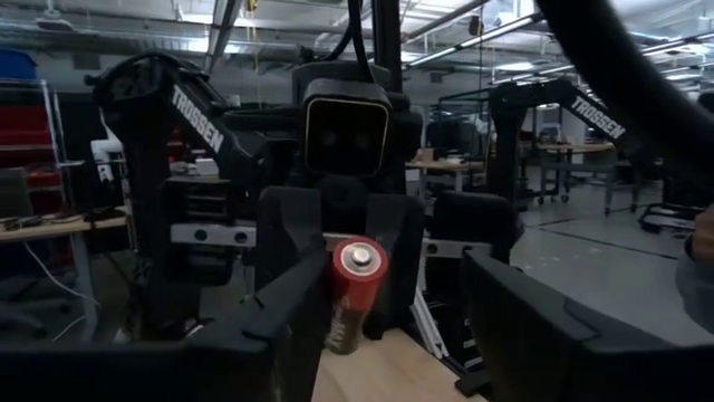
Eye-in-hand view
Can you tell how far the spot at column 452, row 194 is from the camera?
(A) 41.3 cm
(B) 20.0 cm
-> (B)
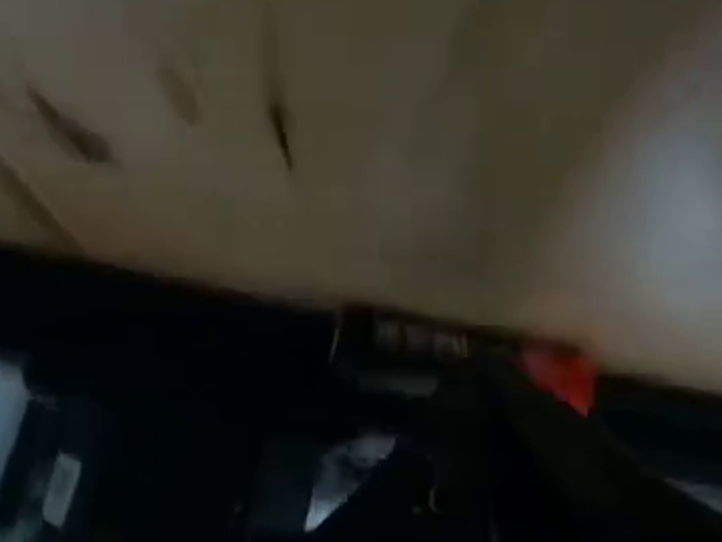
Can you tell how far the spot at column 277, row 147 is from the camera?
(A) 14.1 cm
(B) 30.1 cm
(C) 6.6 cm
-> (C)
